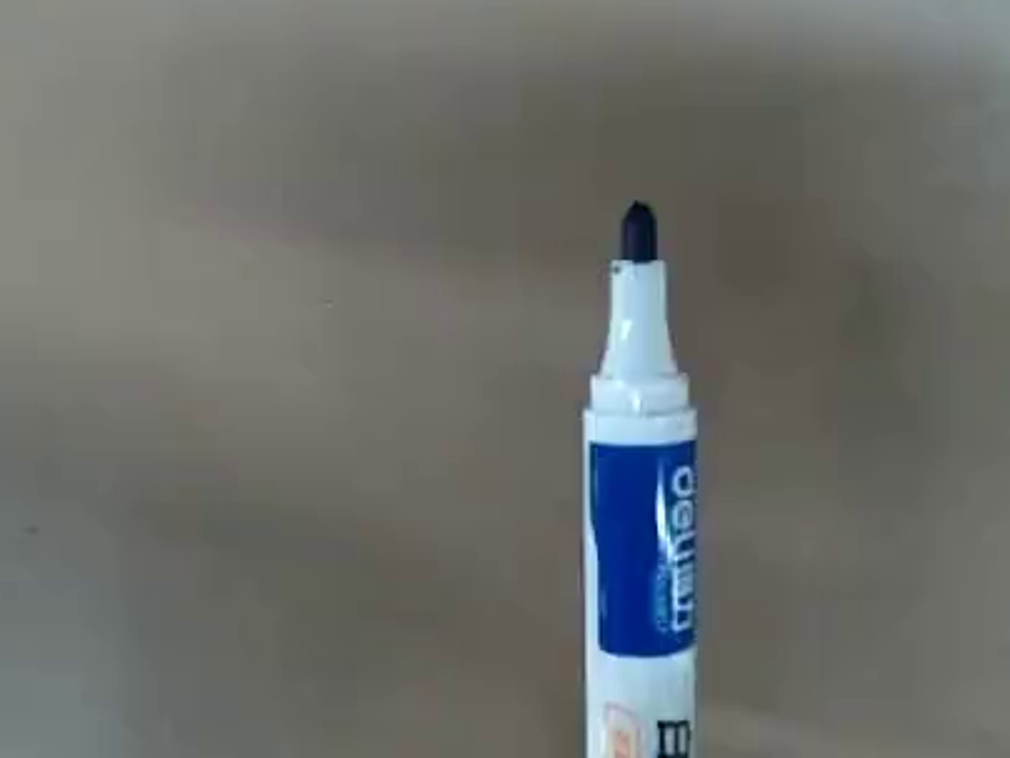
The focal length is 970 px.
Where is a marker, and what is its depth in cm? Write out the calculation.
Location: (641, 476)
Edges: (586, 621), (696, 621)
Apparent size = 696 - 586 = 110 px
True size ≈ 1.4 cm
Depth = focal length × true size / apparent size = 970 × 1.4 / 110 = 12.3 cm
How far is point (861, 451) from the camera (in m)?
0.161
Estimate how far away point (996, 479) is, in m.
0.156
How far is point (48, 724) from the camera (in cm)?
26.0
